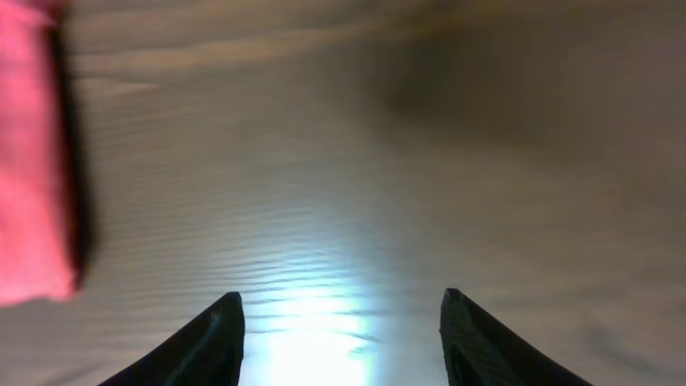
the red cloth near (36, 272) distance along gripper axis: 12.1 centimeters.
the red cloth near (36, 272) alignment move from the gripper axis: Left 21.1 centimeters, down 7.9 centimeters.
